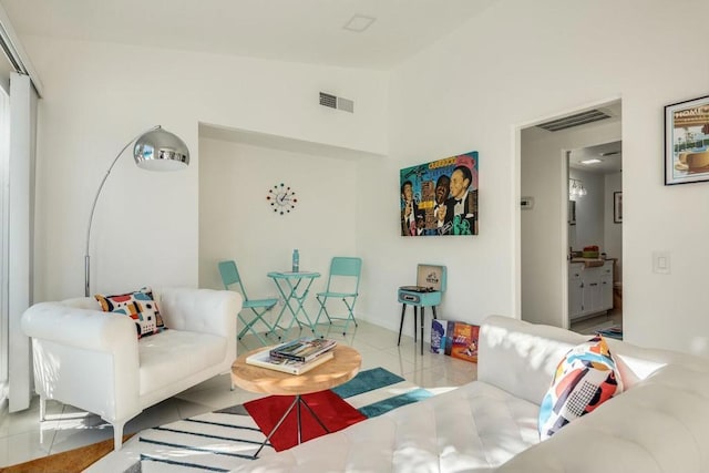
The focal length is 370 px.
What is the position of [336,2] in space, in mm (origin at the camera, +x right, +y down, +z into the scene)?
(-144, -1837, 2939)

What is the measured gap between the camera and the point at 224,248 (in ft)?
14.2

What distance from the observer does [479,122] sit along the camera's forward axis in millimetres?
3504

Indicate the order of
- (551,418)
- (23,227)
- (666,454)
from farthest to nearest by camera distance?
(23,227) > (551,418) > (666,454)

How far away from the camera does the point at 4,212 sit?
2449 millimetres

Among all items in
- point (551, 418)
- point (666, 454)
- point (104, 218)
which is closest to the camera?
point (666, 454)

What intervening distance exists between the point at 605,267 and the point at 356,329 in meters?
3.78

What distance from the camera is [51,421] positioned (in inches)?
92.7

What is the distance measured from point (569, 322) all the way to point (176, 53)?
5444 millimetres

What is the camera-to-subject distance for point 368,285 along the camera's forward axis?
16.5 feet

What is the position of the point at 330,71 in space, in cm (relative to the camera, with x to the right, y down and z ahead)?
(-27, -187, 423)

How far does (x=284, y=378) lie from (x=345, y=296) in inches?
107

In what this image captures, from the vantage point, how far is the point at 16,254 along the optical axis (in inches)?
95.0

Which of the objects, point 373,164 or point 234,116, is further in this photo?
point 373,164

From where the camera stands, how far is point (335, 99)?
4.25 meters

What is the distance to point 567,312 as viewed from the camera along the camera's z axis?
14.4ft

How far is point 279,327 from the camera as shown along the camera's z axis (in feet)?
14.6

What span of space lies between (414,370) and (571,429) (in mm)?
2517

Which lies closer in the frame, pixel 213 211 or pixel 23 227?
pixel 23 227

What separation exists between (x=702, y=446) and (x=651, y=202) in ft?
6.56

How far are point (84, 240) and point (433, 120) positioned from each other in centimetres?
339

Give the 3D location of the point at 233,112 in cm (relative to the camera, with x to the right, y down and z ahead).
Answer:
(-118, -121, 365)
